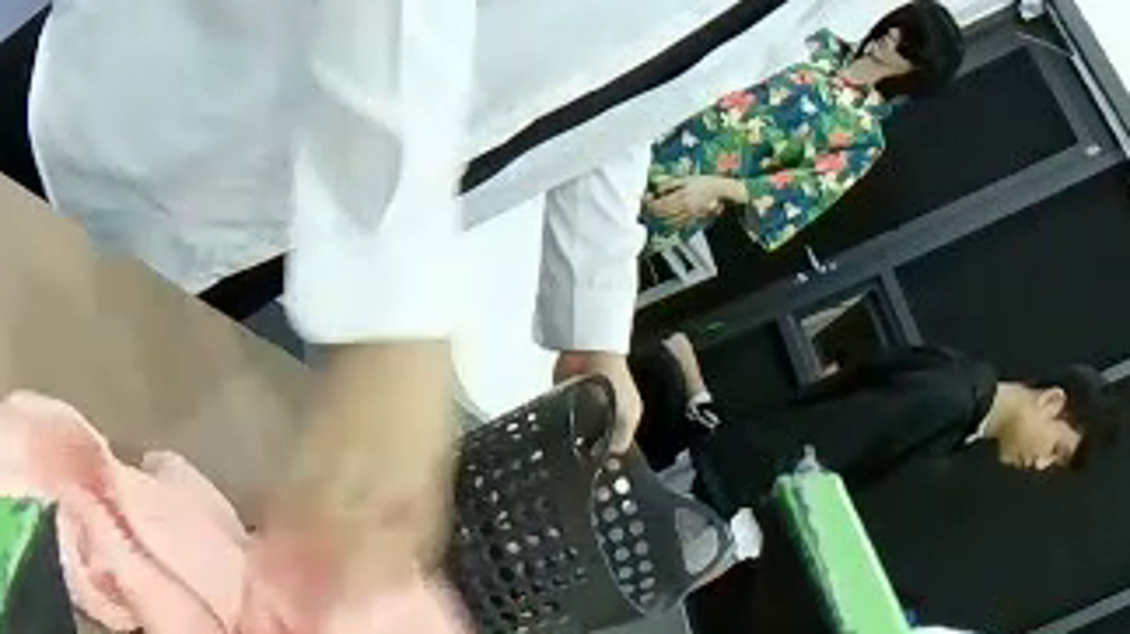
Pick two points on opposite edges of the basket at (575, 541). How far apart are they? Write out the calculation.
Physical span ≈ 20.0 cm
Edge pixels: (518, 412), (623, 622)
Apparent span = √((623 − 518)² + (622 − 412)²) = 235 px
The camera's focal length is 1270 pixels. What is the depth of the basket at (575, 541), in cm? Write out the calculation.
Distance from the camera = focal length × physical span ÷ apparent span = 1270 × 20.0 ÷ 235 = 108.1 cm
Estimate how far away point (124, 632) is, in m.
0.721
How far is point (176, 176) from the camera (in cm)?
91.0
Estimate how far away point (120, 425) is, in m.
0.818
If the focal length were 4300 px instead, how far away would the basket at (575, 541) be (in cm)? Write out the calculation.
Distance from the camera = focal length × physical span ÷ apparent span = 4300 × 20.0 ÷ 235 = 366.0 cm
